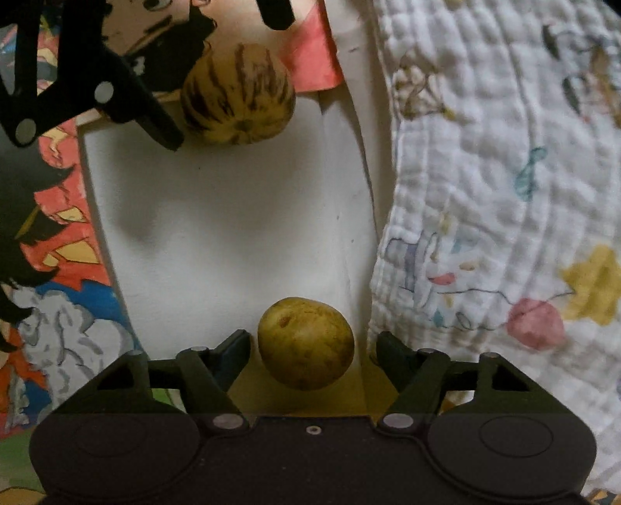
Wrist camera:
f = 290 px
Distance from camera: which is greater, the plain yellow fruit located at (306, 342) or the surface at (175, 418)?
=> The plain yellow fruit located at (306, 342).
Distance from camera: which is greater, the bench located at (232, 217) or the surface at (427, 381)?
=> The bench located at (232, 217).
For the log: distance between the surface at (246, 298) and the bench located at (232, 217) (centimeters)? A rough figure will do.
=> 5 centimeters.
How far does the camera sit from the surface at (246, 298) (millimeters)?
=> 162 millimeters.
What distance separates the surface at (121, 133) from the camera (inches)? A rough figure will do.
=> 4 inches.
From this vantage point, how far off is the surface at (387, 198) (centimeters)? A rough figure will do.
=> 16 centimeters.
